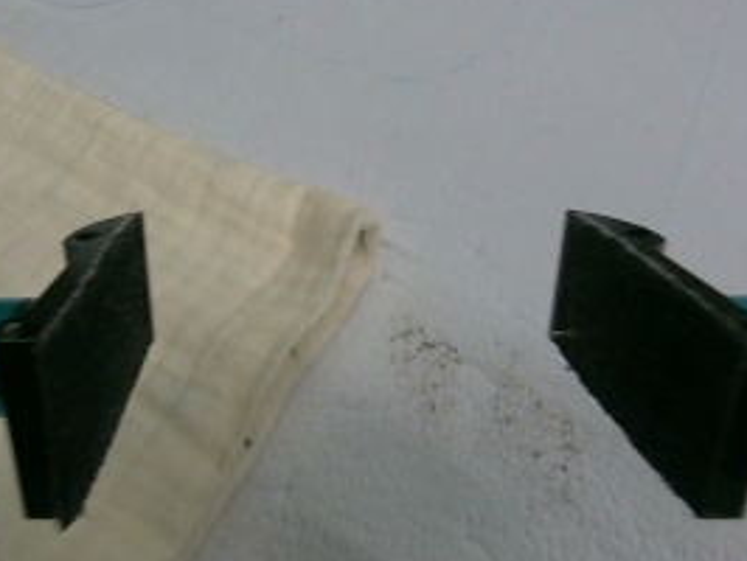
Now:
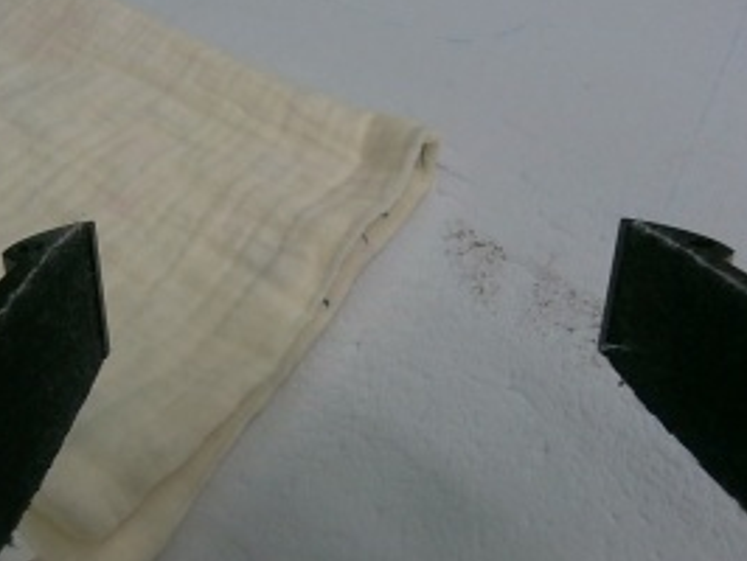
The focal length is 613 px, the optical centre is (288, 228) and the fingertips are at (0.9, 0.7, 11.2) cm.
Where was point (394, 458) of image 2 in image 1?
out of view
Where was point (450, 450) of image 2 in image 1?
out of view
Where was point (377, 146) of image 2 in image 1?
[309, 231]
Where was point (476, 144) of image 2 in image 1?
[425, 211]
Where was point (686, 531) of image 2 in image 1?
out of view
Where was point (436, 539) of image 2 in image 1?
out of view
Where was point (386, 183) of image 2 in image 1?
[316, 286]
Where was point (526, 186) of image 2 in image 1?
[483, 264]
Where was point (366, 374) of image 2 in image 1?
[297, 531]
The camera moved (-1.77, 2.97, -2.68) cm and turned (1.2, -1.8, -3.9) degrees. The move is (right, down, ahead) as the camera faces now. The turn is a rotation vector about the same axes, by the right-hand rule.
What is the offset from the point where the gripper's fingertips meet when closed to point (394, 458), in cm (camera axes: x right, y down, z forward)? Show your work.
Match in image 1: out of view, so can't triangulate
Depth ≈ 13.6 cm
Right of the camera = (x - centre x) × depth / focal length = (394 - 288) × 13.6 / 613 = 2.4 cm
Down from the camera = (y - centre y) × depth / focal length = (458 - 228) × 13.6 / 613 = 5.1 cm
From the fingertips = (right, down, depth) - fingertips = (2.4, 5.1, 13.6) - (0.9, 0.7, 11.2) = (1.5, 4.4, 2.4) cm
Between the fingers? no
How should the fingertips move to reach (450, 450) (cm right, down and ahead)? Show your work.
Match in image 1: out of view, so can't triangulate
Depth ≈ 13.7 cm
Right of the camera = (x - centre x) × depth / focal length = (450 - 288) × 13.7 / 613 = 3.6 cm
Down from the camera = (y - centre y) × depth / focal length = (450 - 228) × 13.7 / 613 = 5.0 cm
From the fingertips = (right, down, depth) - fingertips = (3.6, 5.0, 13.7) - (0.9, 0.7, 11.2) = (2.7, 4.3, 2.5) cm
Between the fingers? no
